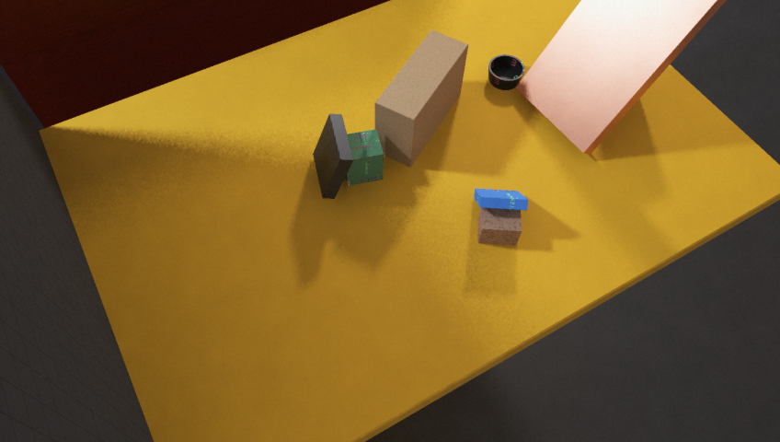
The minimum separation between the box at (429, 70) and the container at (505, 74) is 5.1 centimeters.
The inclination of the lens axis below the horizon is 58°.
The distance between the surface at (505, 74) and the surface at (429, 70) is 18.6 centimeters.
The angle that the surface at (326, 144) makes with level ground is 70°.
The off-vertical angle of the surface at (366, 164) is 0°.
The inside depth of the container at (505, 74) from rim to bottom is 2.0 centimeters.
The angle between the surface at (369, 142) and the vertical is 90°.
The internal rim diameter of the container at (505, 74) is 4.9 centimeters.
